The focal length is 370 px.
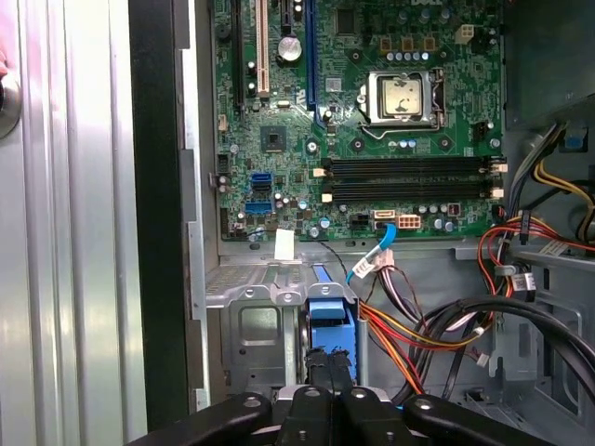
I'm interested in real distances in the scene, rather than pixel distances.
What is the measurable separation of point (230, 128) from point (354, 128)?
0.106m

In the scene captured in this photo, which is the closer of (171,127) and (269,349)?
(171,127)

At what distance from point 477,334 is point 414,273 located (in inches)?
2.92

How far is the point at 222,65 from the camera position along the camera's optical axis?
1.020 feet

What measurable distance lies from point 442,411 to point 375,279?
214 millimetres

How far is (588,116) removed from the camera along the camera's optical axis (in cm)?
28.9

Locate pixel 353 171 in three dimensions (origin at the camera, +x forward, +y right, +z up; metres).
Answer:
(0.310, 0.047, 0.047)

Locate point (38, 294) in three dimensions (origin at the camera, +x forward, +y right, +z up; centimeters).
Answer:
(33.3, -23.7, -6.1)

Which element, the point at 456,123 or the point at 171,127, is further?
the point at 456,123

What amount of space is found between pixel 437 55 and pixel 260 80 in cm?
15.3

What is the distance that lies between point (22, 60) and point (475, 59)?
15.69 inches

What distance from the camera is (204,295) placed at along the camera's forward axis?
0.547ft

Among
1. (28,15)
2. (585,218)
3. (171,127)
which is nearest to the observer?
(171,127)

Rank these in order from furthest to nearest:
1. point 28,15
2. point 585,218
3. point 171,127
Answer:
point 28,15, point 585,218, point 171,127

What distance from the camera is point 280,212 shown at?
1.035ft

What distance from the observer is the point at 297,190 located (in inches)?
12.41

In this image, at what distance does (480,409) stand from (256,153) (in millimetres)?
294

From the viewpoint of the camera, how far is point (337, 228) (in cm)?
31.7

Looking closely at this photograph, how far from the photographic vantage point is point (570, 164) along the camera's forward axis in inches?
12.93

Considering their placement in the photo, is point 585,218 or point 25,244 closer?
point 585,218

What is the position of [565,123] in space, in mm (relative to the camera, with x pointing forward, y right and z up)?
(300, 222, 86)

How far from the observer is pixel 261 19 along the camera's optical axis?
0.304m

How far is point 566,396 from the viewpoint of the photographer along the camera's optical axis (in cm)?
27.6
